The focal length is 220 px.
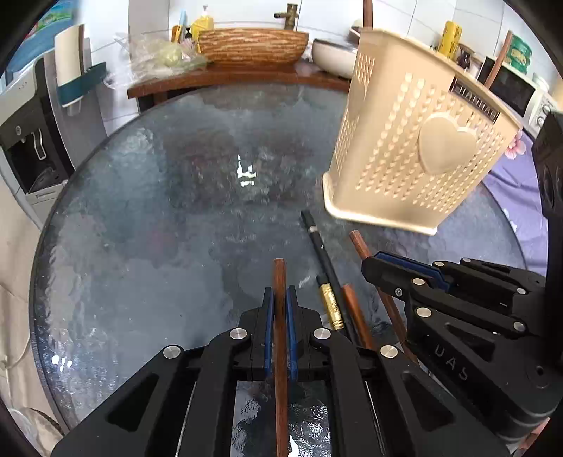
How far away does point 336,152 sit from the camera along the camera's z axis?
177 mm

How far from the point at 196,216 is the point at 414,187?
0.18 m

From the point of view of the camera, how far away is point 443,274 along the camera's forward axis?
0.360 feet

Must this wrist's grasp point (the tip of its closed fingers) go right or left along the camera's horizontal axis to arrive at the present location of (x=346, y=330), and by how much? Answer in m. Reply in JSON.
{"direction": "right", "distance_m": 0.042}

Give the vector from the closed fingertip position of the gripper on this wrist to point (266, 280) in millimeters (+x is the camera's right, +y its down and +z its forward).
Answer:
(-10, -4, 17)

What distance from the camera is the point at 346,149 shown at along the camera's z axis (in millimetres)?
148

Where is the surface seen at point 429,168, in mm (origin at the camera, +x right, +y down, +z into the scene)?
(111, -51, 128)

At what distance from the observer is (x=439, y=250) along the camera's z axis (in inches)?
7.30

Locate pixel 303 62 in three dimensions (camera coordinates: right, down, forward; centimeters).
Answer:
(8.8, -69.7, 65.5)

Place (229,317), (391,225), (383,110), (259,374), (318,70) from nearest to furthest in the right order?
(259,374)
(383,110)
(229,317)
(391,225)
(318,70)

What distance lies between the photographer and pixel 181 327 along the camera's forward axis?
120mm

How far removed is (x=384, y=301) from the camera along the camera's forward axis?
0.455 feet

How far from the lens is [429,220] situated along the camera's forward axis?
0.18 m

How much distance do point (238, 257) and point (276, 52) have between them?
0.65 m

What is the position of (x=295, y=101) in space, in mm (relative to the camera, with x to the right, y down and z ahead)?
(26, -255, 351)

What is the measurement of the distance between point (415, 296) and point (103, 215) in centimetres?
25.5

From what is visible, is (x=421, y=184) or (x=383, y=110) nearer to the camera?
(x=383, y=110)

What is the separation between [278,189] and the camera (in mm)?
200

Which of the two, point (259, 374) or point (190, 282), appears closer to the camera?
point (259, 374)

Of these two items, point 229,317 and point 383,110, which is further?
point 229,317

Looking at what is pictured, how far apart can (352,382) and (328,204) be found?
155 mm

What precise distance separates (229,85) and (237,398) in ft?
1.72

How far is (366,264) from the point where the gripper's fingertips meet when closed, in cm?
5.9

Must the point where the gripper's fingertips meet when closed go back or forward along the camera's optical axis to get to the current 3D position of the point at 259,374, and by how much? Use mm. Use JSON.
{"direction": "back", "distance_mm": 64}

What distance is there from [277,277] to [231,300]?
0.04 meters

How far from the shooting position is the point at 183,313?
4.96 inches

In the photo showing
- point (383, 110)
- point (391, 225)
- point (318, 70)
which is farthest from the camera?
point (318, 70)
